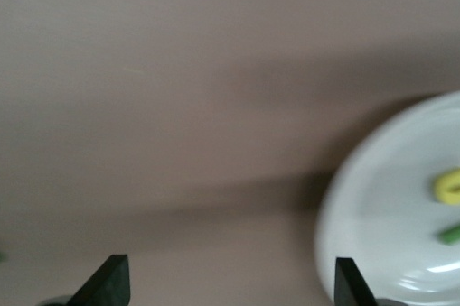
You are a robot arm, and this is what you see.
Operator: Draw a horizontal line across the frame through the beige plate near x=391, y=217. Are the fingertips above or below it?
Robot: The fingertips appear below the beige plate near x=391, y=217 in the frame.
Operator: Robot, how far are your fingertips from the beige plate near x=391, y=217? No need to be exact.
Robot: Straight-line range from the fingertips to the beige plate near x=391, y=217: 14 cm.
